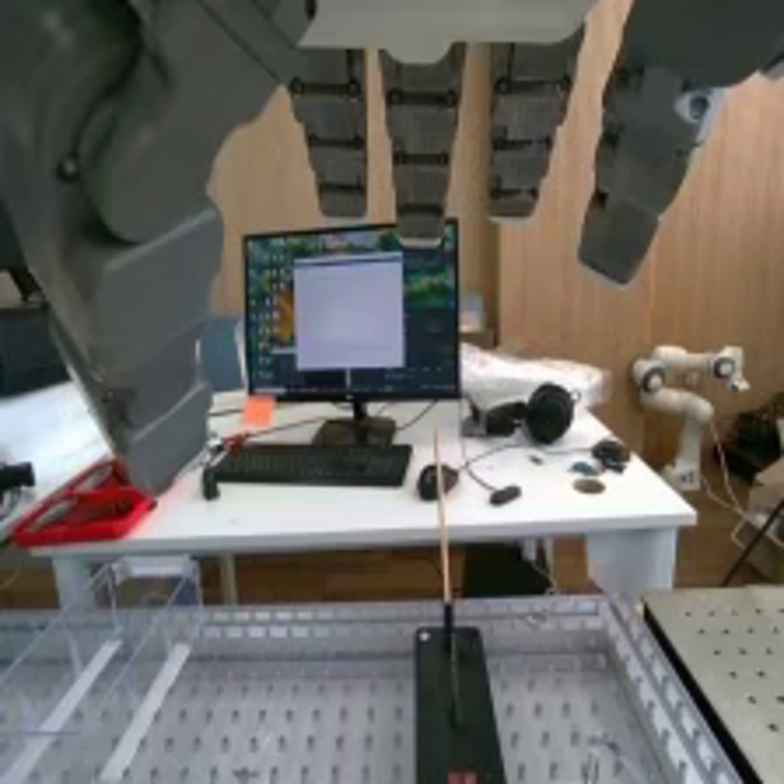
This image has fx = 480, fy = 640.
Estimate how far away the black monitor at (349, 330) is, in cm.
122.5
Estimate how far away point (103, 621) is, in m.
0.51
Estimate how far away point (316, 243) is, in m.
1.19
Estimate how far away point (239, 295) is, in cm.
300.2
